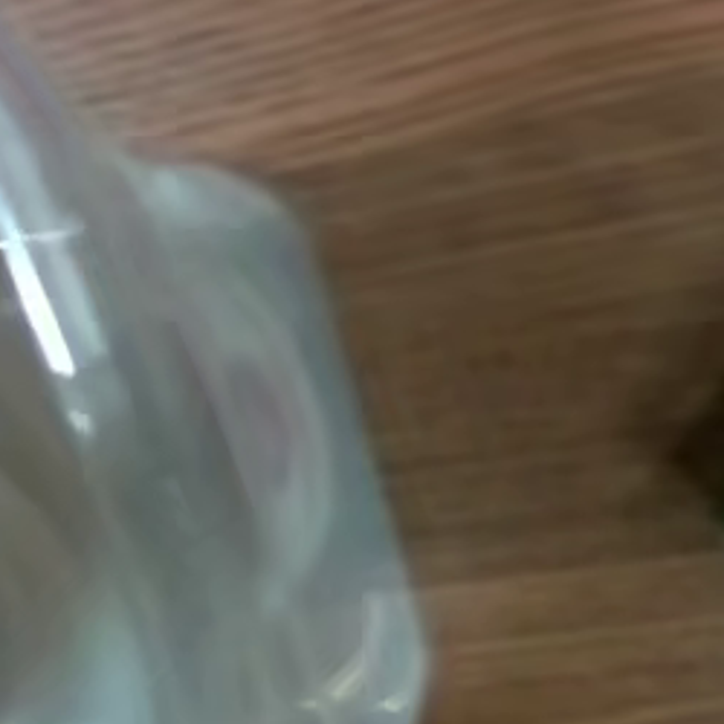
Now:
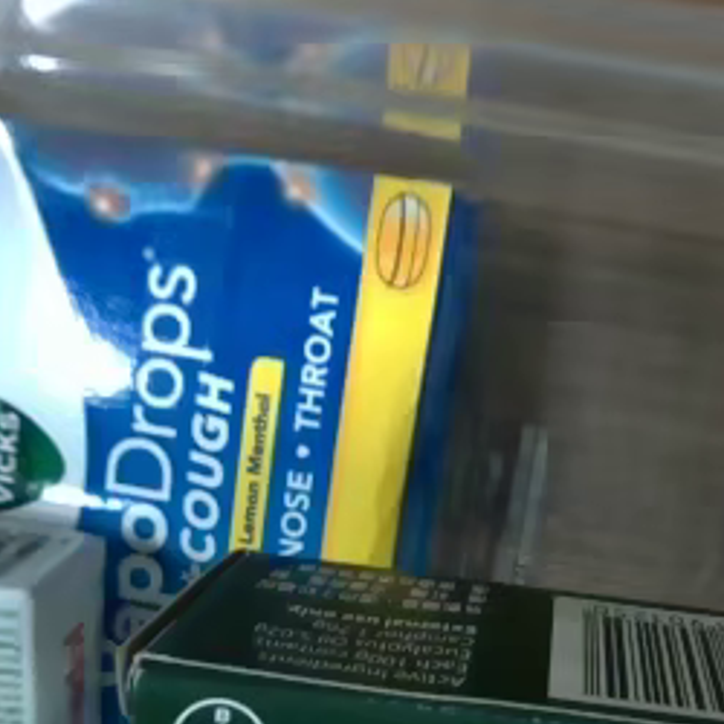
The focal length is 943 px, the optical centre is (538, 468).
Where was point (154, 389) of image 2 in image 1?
out of view
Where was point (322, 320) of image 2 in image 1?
out of view
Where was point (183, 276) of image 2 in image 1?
out of view
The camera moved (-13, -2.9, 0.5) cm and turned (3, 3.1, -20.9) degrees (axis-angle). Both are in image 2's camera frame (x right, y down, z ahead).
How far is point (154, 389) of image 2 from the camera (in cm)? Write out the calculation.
In image 1: out of view, so can't triangulate
Estimated depth ≈ 14.9 cm
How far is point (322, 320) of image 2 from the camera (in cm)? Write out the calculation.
In image 1: out of view, so can't triangulate
Estimated depth ≈ 14.6 cm
